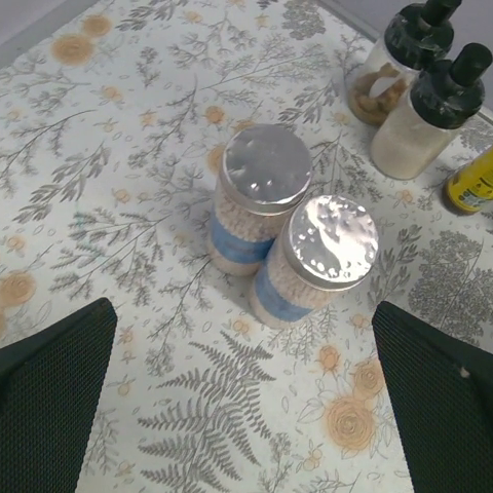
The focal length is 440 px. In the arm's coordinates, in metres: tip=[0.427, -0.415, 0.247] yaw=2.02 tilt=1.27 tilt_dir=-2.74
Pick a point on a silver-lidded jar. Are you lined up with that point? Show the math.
Silver-lidded jar: pixel (320, 259)
Going straight down, the gripper lands at: (201, 382)
Offset right in the image ≈ 0.056 m
Offset up in the image ≈ 0.053 m
Image right, in the arm's axes = (cos(yaw), sin(yaw)) = (cos(2.02), sin(2.02)) = (-0.434, 0.901)
Image up, in the arm's axes = (-sin(yaw), cos(yaw)) = (-0.901, -0.434)
Move = offset right × image right + offset up × image up = 0.056 × (-0.434, 0.901) + 0.053 × (-0.901, -0.434) = (-0.072, 0.027) m
New position = tip + move = (0.427, -0.415) + (-0.072, 0.027) = (0.355, -0.388) m
Length of the move = √((-0.072)² + 0.027²) = 0.077 m
Lined up (within 0.02 m)? 0.077 ≥ 0.02, so no
